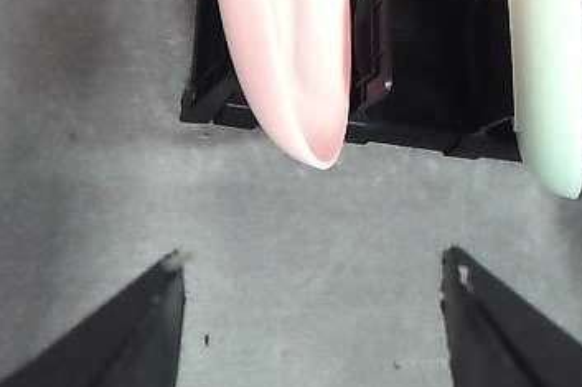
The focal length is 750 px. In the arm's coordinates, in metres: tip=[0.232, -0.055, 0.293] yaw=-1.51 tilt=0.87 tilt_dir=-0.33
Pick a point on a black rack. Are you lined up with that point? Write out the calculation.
Black rack: pixel (429, 40)
Going straight down, the gripper lands at: (77, 381)
Gap right in the picture ≈ 0.188 m
Gap up in the picture ≈ 0.206 m
Picture right, in the arm's axes = (cos(yaw), sin(yaw)) = (cos(-1.51), sin(-1.51)) = (0.061, -0.998)
Picture up, in the arm's axes = (-sin(yaw), cos(yaw)) = (0.998, 0.061)
Move = gap right * picture right + gap up * picture up = 0.188 * (0.061, -0.998) + 0.206 * (0.998, 0.061) = (0.217, -0.175) m
Target = tip + move = (0.232, -0.055) + (0.217, -0.175) = (0.449, -0.230) m
Length of the move = sqrt(0.217^2 + (-0.175)^2) = 0.279 m
Lined up (within 0.02 m)? 0.279 >= 0.02, so no
